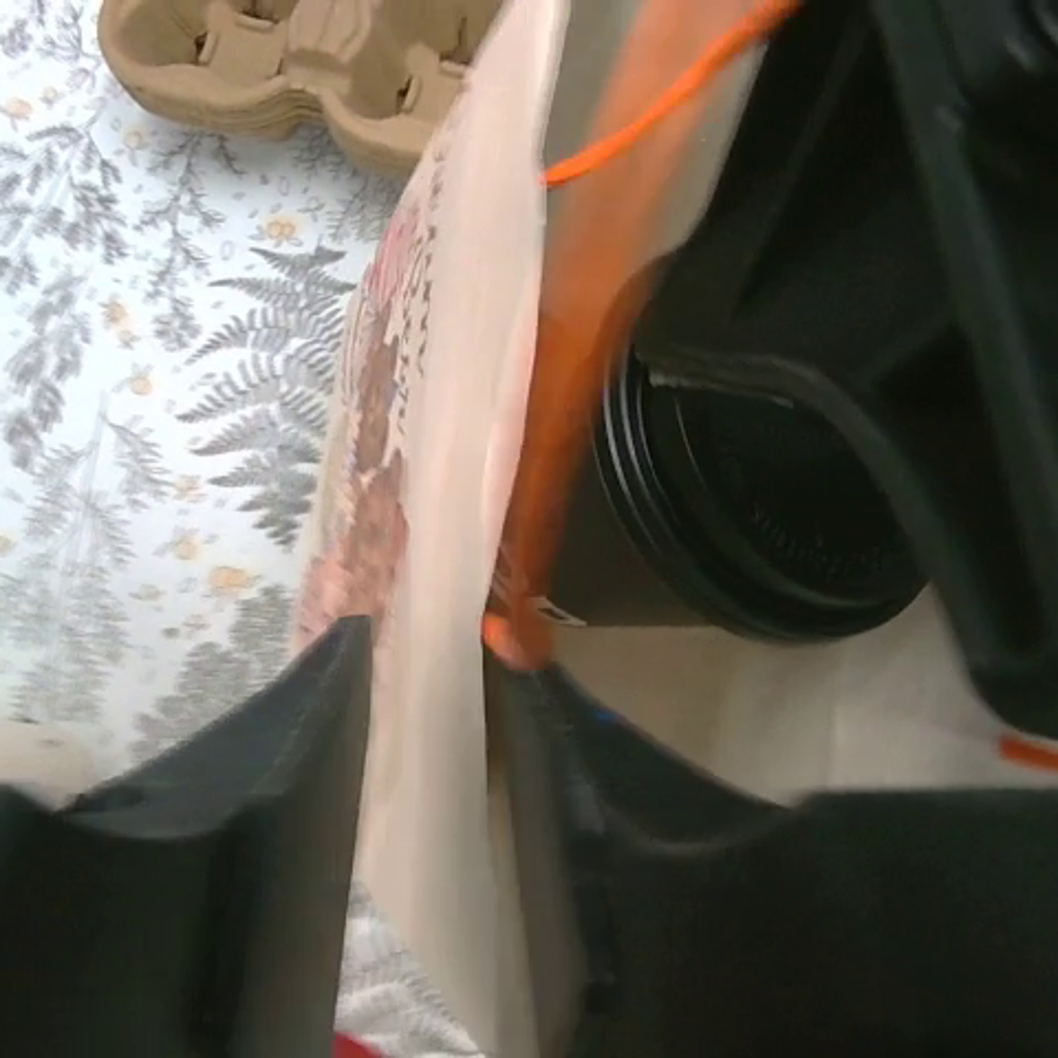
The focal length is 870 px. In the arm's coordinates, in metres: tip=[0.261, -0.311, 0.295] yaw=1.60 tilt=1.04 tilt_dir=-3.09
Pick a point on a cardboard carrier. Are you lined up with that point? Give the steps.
Cardboard carrier: pixel (307, 67)
Where the gripper would land if lowered vertically: (456, 663)
Gap right in the image ≈ -0.069 m
Gap up in the image ≈ 0.270 m
Image right, in the arm's axes = (cos(yaw), sin(yaw)) = (cos(1.60), sin(1.60)) = (-0.029, 1.000)
Image up, in the arm's axes = (-sin(yaw), cos(yaw)) = (-1.000, -0.029)
Move = gap right · image right + gap up · image up = -0.069 · (-0.029, 1.000) + 0.270 · (-1.000, -0.029) = (-0.268, -0.077) m
New position = tip + move = (0.261, -0.311) + (-0.268, -0.077) = (-0.007, -0.388) m
Length of the move = √((-0.268)² + (-0.077)²) = 0.279 m
Lined up (within 0.02 m)? 0.279 ≥ 0.02, so no
